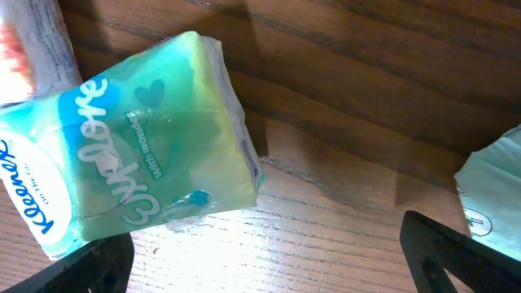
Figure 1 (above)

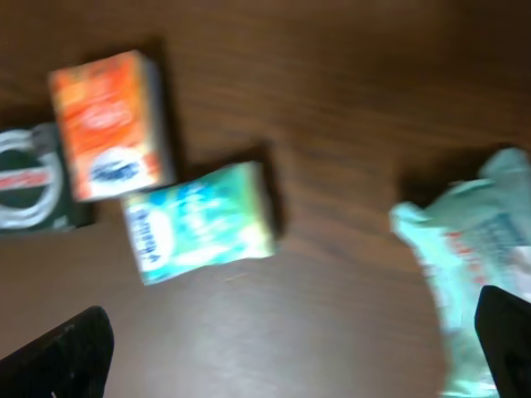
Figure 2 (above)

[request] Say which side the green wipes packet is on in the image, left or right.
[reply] right
